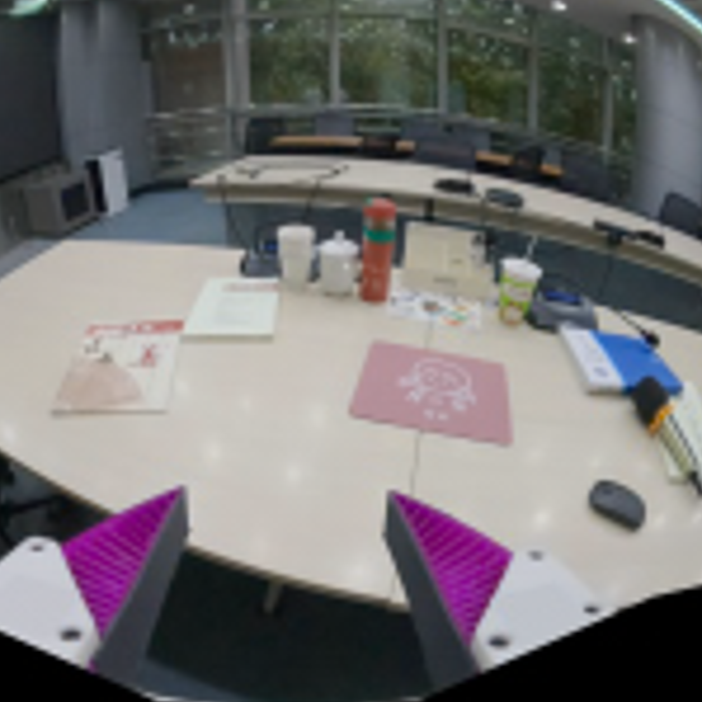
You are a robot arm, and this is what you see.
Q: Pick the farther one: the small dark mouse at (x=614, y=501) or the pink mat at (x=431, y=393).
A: the pink mat
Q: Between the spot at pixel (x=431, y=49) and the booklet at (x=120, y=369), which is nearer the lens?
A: the booklet at (x=120, y=369)
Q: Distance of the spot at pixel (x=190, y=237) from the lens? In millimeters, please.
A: 3260 millimeters
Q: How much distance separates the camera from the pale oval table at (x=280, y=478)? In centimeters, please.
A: 51.5 centimeters
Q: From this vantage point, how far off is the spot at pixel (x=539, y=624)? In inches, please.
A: 2.8 inches
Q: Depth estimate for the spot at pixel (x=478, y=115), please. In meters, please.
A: 4.675 meters
